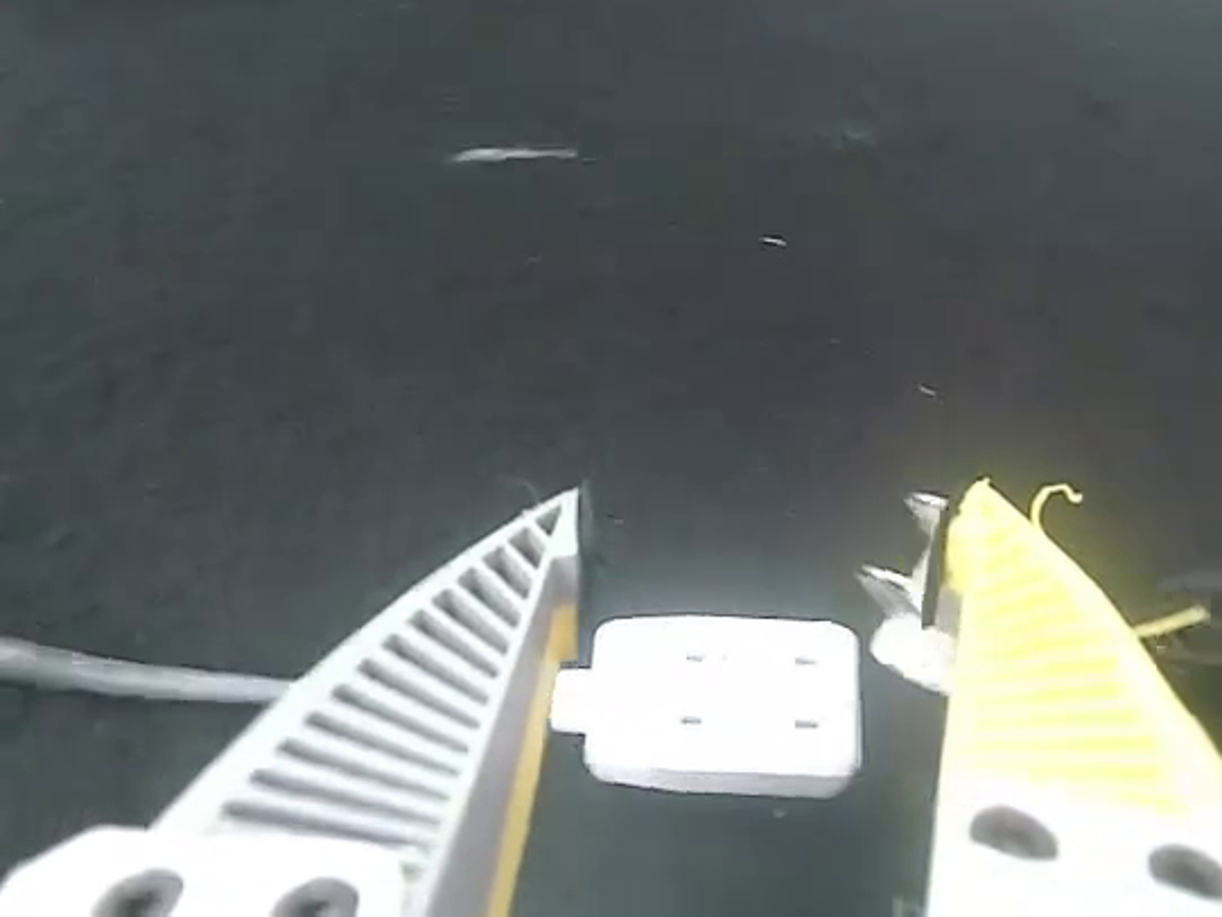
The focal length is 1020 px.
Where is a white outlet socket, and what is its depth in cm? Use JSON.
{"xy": [712, 696], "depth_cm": 19.3}
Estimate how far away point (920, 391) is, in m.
0.278
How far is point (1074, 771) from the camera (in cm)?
8.0
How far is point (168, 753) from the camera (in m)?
0.203
